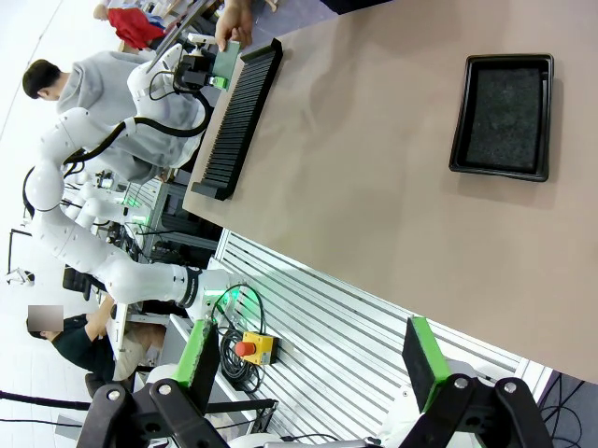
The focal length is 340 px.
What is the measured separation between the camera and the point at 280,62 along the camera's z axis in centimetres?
86.4

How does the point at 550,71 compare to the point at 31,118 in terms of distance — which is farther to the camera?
the point at 31,118

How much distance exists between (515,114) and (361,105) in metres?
0.302

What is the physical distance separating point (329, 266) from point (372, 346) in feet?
0.688

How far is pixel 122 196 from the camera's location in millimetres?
2557

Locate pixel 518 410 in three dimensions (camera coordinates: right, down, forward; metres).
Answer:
(0.062, 0.051, 0.072)

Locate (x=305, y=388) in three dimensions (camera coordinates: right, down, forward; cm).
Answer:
(1.2, 38.0, 75.2)

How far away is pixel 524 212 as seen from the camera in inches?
13.99

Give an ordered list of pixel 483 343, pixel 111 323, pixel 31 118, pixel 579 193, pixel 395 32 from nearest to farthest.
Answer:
1. pixel 579 193
2. pixel 483 343
3. pixel 395 32
4. pixel 111 323
5. pixel 31 118

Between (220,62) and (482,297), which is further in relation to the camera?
(220,62)

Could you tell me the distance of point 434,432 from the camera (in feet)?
0.238

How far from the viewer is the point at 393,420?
21.70 inches

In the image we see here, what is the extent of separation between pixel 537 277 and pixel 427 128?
0.282m

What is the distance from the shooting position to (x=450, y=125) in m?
0.456

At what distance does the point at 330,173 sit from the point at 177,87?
19.06 inches

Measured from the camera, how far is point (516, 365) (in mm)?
435

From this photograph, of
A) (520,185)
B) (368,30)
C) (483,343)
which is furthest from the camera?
(368,30)

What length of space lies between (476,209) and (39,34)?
5077mm

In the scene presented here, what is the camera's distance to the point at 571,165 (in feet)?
1.029

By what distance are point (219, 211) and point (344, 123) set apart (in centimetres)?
44.8

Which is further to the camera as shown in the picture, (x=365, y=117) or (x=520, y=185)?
(x=365, y=117)

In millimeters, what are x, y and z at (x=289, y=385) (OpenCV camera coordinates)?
(-27, 388, 790)

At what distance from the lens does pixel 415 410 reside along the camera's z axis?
52.5cm
